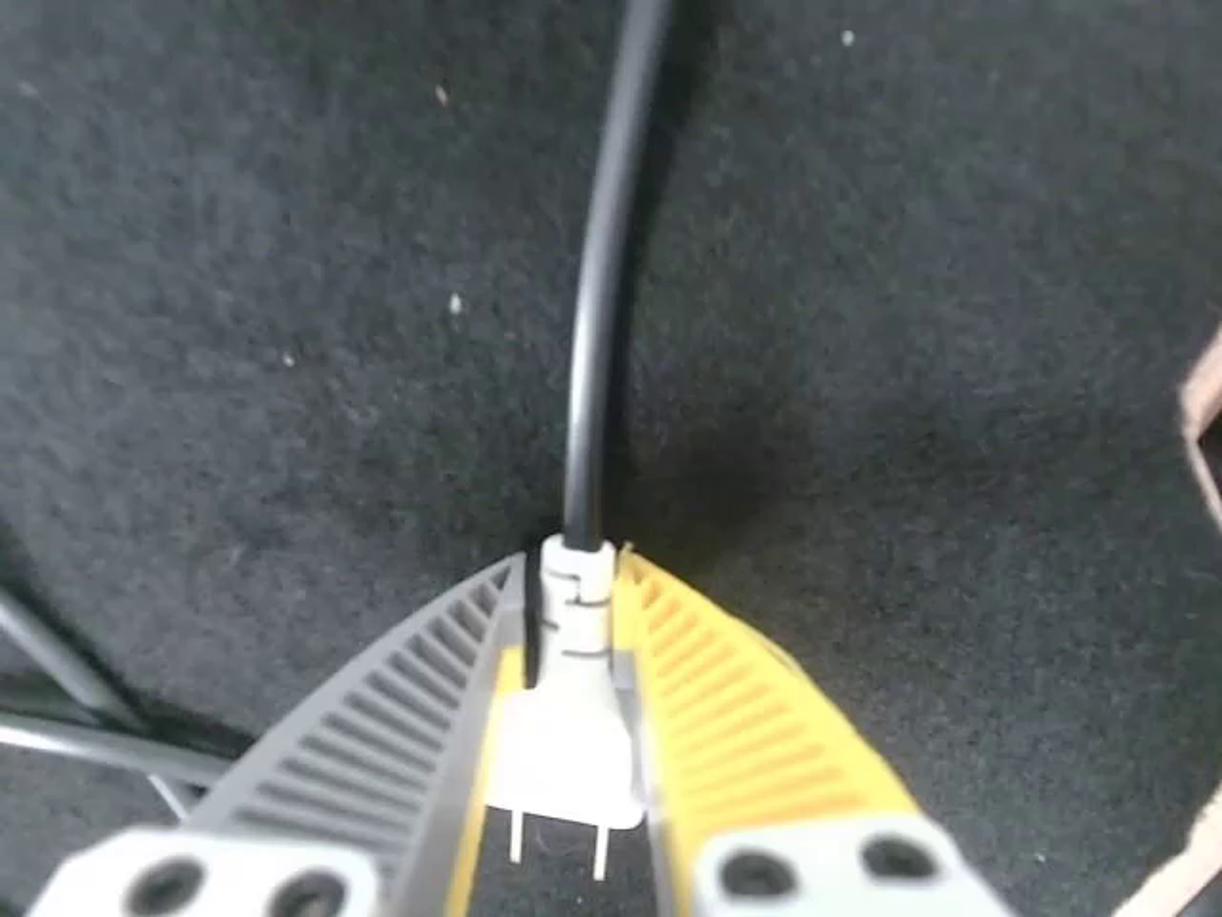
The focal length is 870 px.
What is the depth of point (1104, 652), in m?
0.129
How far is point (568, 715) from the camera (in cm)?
12.1
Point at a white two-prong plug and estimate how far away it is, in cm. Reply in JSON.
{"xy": [566, 755], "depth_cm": 12.2}
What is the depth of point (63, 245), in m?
0.117
